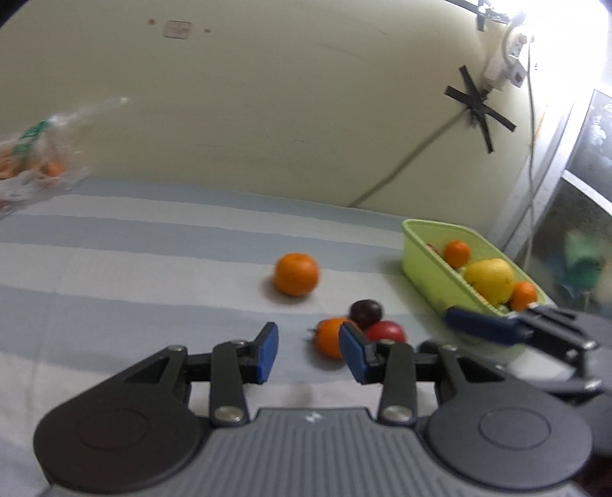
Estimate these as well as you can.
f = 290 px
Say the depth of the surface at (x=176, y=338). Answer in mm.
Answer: 166mm
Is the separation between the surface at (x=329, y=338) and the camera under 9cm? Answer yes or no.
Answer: no
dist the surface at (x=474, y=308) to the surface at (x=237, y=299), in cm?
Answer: 20.1cm
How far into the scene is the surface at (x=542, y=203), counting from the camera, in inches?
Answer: 20.7in
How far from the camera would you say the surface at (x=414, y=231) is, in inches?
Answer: 12.9in
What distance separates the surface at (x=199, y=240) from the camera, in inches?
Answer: 10.3in
